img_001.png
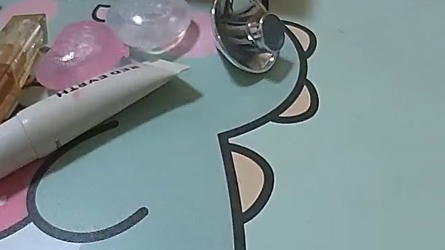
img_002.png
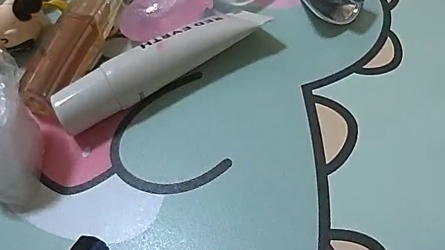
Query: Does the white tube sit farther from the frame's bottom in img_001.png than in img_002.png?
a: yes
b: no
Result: b: no
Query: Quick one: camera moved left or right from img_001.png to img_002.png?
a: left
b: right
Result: a: left
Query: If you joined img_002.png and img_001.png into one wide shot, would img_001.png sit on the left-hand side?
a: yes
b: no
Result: b: no
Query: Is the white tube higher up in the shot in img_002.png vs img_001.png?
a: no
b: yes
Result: b: yes
